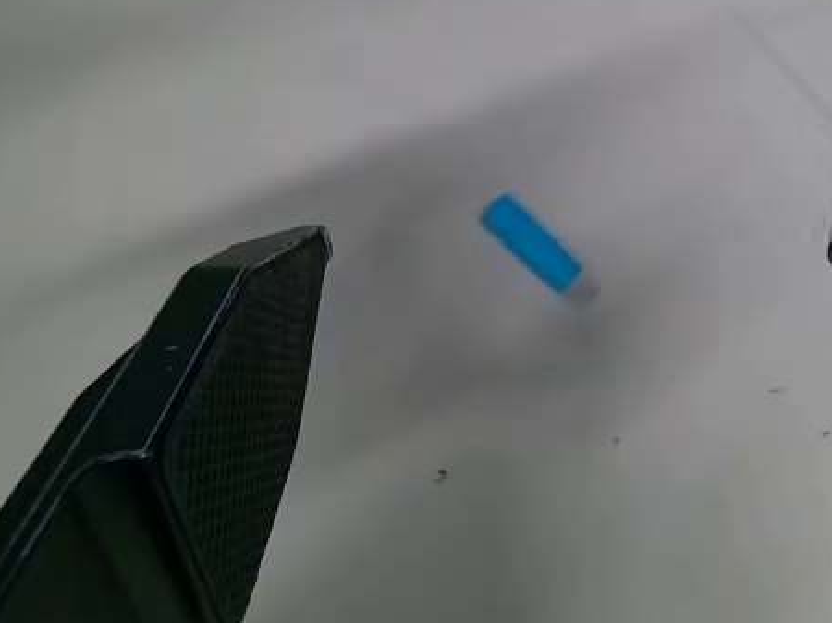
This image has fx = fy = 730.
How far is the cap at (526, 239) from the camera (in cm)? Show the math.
Actual size ≈ 4.2 cm
Edges: (489, 203), (587, 296)
Size in the image = √((587 - 489)² + (296 - 203)²) = 135 px
Depth = focal length · actual size / size in the image = 730 · 4.2 / 135 = 22.7 cm
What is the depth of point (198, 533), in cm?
6.3
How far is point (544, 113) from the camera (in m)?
0.266
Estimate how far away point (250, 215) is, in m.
0.212
